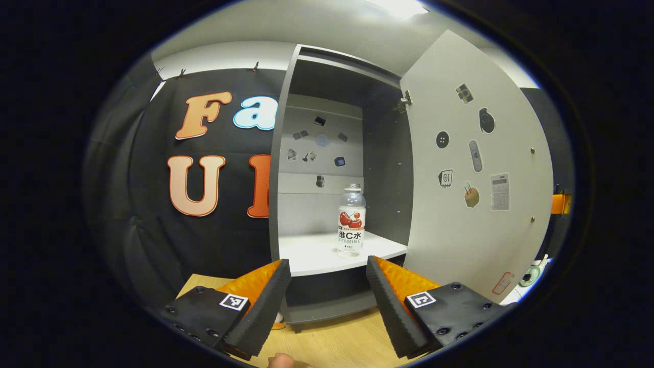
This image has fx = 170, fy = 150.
Distance from camera: which is greater, the point at [371, 265] or the cabinet at [286, 153]? If it isn't there, say 'unknown'. -> The cabinet at [286, 153]
Give the depth of the white shelf at [311, 255] relative to the camera. If it isn't there, say 'unknown'. -> 36.5 cm
